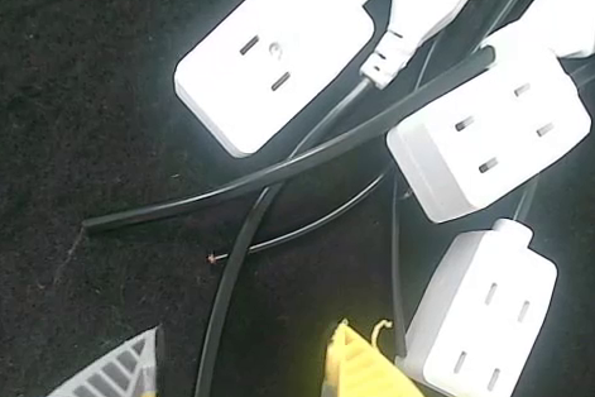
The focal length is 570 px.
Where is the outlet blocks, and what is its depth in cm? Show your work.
Position in the image: (292, 41)
Endpoints: (241, 4), (323, 90)
Size in the image = sqrt((323 - 241)^2 + (90 - 4)^2) = 119 px
True size: about 2.9 cm
Distance = focal length * true size / size in the image = 570 * 2.9 / 119 = 13.9 cm
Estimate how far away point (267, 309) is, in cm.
17.1
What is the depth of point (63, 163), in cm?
16.0
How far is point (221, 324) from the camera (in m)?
0.169
